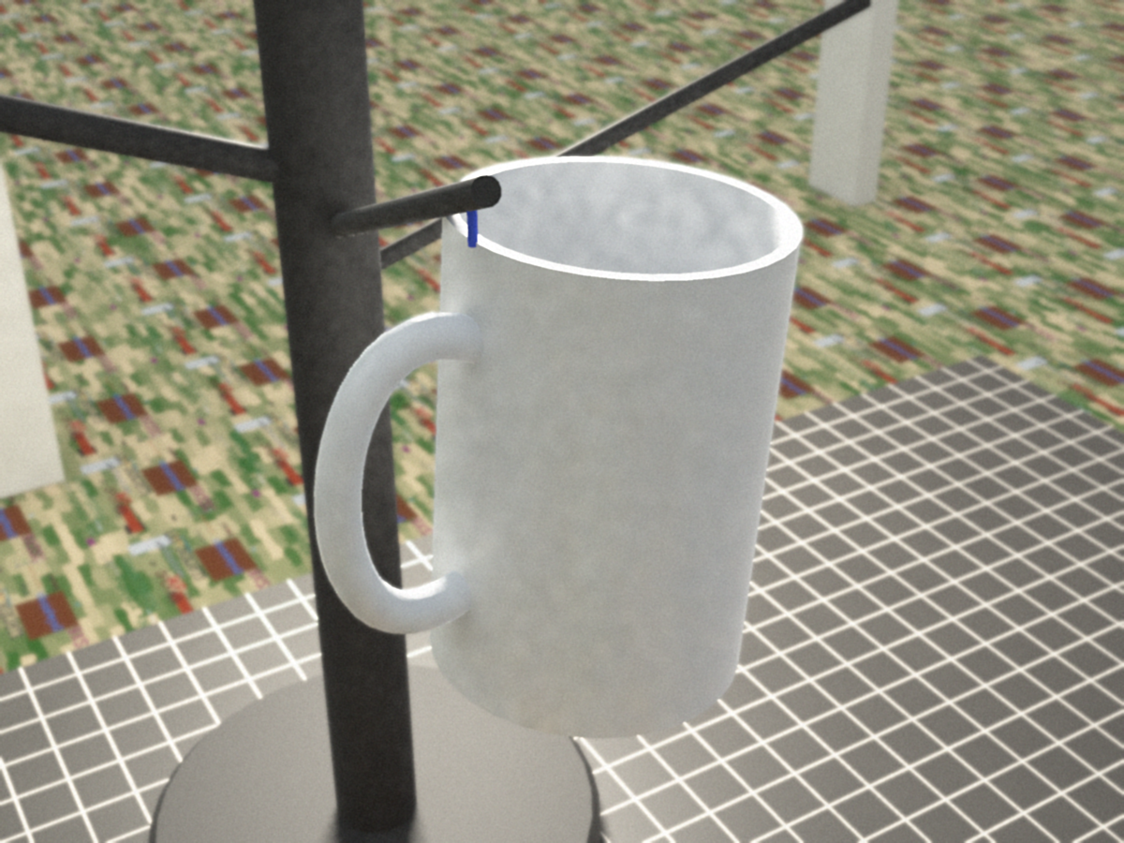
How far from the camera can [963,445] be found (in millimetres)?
756

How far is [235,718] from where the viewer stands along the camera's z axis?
55.7 centimetres

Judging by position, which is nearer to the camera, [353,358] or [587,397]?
[587,397]

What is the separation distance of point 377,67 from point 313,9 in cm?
337.4

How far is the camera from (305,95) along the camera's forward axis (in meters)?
0.377

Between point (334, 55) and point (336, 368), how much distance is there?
0.088 meters

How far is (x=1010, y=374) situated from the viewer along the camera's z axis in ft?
2.695

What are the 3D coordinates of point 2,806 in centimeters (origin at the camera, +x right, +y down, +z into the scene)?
(-20.3, 14.0, 53.7)

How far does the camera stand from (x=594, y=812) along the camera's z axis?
51.7 cm

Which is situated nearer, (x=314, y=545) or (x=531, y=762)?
(x=314, y=545)

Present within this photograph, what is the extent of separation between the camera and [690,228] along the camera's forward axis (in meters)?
0.362

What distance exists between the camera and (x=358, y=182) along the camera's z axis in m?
0.394

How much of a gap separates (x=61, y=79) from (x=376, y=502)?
11.210 feet

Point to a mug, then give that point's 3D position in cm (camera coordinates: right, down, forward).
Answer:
(583, 443), at (0.4, 0.5, 31.0)

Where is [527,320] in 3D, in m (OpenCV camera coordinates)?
(-0.007, -0.021, 0.302)

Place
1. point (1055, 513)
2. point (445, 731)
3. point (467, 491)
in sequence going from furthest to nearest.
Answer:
point (1055, 513)
point (445, 731)
point (467, 491)

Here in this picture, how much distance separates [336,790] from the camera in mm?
507

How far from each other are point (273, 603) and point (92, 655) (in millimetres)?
77
